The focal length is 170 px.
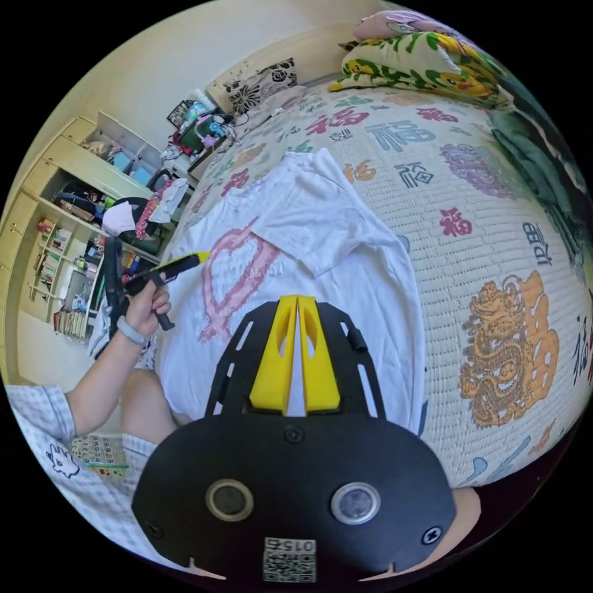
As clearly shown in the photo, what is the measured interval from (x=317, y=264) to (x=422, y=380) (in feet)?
0.74

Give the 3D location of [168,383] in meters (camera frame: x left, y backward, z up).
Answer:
(0.406, -0.440, -0.264)

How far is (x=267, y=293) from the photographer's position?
318 millimetres

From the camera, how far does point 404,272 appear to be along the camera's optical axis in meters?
0.21

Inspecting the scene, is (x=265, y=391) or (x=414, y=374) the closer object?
(x=265, y=391)

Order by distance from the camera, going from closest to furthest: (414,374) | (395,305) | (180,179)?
(414,374), (395,305), (180,179)

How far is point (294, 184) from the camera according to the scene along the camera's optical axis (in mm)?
376

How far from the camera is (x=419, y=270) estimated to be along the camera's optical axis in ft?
0.66

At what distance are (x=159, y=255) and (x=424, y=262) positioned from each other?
9.868ft

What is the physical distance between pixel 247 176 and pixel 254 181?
0.10 metres

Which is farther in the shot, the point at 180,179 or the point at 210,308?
the point at 180,179

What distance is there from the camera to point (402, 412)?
0.536ft

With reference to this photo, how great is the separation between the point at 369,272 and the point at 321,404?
0.22 m

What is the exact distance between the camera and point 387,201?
247 millimetres

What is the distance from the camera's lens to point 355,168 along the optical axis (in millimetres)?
299

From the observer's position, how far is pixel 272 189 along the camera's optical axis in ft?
1.37

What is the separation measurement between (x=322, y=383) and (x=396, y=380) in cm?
17.3

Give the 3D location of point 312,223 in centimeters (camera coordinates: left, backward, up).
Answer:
(-3.5, -31.0, 14.8)

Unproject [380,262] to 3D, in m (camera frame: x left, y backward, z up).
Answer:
(-0.124, -0.230, 0.055)

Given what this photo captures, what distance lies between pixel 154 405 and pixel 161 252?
8.398ft

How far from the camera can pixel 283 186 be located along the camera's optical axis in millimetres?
396

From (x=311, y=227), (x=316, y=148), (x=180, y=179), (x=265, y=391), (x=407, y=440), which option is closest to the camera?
(x=407, y=440)

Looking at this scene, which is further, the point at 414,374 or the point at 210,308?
the point at 210,308
